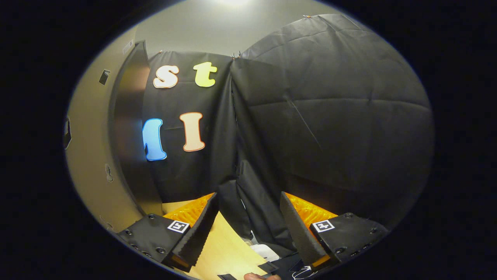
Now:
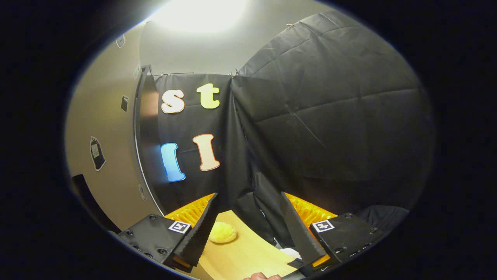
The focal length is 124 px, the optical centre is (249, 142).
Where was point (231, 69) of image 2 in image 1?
[234, 51]
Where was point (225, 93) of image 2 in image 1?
[222, 73]
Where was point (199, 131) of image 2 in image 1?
[188, 109]
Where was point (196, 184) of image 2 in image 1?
[177, 166]
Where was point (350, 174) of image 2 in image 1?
[341, 180]
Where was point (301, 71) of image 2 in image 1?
[309, 60]
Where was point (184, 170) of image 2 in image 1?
[166, 149]
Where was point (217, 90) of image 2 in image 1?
[215, 69]
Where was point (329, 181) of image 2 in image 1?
[316, 183]
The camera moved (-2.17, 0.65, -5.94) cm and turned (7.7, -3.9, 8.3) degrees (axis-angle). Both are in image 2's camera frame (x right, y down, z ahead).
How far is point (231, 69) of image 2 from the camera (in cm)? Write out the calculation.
Same point in image 1: (234, 51)
Lens distortion: too large to triangulate
Depth by eye ≈ 119.8 cm
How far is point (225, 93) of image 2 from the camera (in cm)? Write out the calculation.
Same point in image 1: (222, 73)
Lens distortion: too large to triangulate
Depth by eye ≈ 109.1 cm
